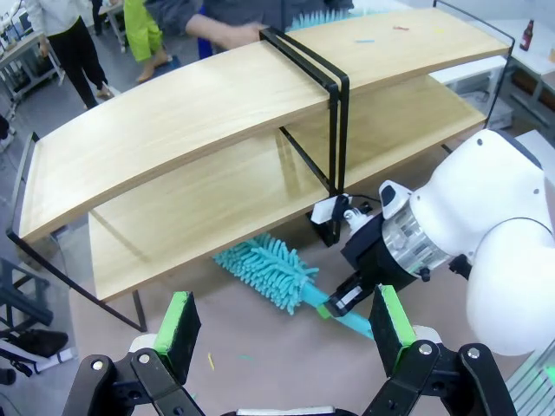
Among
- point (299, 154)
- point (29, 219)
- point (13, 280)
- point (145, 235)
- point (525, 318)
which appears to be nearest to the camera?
point (525, 318)

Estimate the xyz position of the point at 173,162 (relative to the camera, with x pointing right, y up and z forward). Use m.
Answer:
(-0.108, 0.052, 0.311)

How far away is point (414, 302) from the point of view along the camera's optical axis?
1.710 ft

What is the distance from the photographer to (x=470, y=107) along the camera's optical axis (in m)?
0.567

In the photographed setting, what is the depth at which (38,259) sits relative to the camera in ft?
0.993

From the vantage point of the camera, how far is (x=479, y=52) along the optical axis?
385 millimetres

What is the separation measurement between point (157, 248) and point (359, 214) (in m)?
0.301

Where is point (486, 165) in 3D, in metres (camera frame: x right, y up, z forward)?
(0.179, 0.041, 0.225)

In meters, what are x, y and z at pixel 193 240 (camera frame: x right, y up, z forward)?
(-0.125, -0.042, 0.460)

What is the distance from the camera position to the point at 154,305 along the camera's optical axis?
0.573m

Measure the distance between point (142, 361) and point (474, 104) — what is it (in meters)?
1.814

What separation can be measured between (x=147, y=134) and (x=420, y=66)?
0.358m

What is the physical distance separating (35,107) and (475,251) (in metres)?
3.848

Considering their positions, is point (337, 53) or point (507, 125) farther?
point (507, 125)

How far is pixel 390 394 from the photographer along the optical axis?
73 mm

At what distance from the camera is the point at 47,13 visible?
3.987 feet

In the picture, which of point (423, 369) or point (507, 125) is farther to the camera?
point (507, 125)

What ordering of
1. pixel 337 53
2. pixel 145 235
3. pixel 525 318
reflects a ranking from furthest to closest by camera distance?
pixel 145 235
pixel 337 53
pixel 525 318

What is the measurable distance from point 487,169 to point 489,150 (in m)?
0.017

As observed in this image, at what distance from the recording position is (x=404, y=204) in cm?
32.6

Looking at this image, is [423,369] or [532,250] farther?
[532,250]

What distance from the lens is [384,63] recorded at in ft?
1.202

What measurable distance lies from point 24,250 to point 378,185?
2.162 ft
